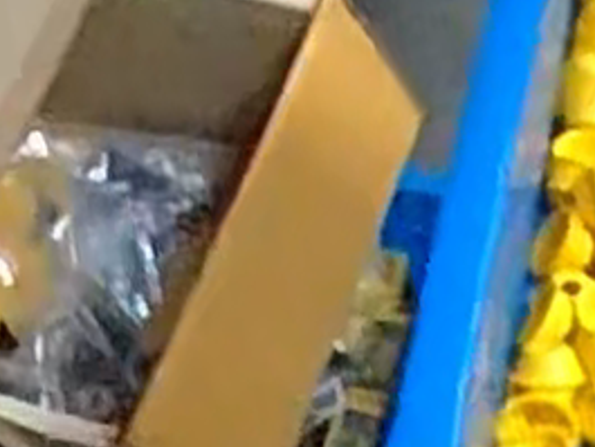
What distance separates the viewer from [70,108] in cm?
102.7

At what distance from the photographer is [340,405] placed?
110.1cm

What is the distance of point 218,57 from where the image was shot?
1.007 metres

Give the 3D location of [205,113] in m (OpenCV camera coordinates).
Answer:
(-0.055, -0.065, 1.031)

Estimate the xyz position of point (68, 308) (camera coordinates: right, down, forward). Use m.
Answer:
(-0.128, 0.048, 0.964)

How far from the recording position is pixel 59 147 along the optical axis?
0.989 meters

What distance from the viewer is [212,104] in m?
1.027

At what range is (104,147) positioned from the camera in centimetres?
101.0

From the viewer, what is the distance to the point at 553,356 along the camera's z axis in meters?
0.550

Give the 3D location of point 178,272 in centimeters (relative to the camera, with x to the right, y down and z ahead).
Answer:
(-6.6, 2.8, 97.0)

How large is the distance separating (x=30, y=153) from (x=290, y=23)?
0.548 feet

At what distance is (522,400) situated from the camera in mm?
540

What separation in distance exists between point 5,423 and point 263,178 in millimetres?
205

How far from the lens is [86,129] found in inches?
40.30

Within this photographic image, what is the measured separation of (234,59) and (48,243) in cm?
15.3
